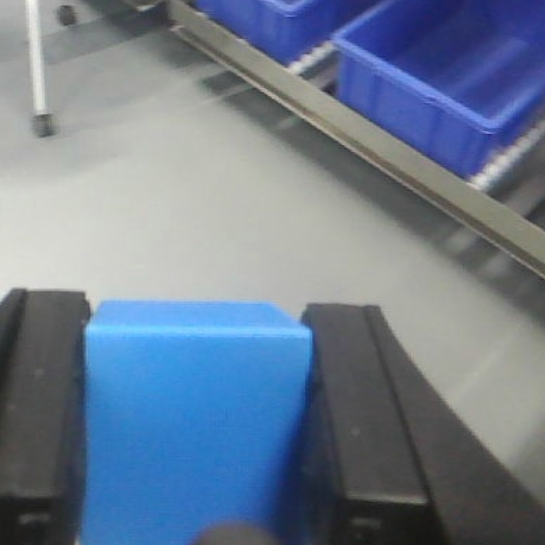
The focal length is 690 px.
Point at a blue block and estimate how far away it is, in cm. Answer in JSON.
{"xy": [197, 384], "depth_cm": 10.9}
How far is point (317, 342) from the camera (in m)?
0.11
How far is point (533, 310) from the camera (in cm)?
129.0
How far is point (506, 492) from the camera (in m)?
0.08
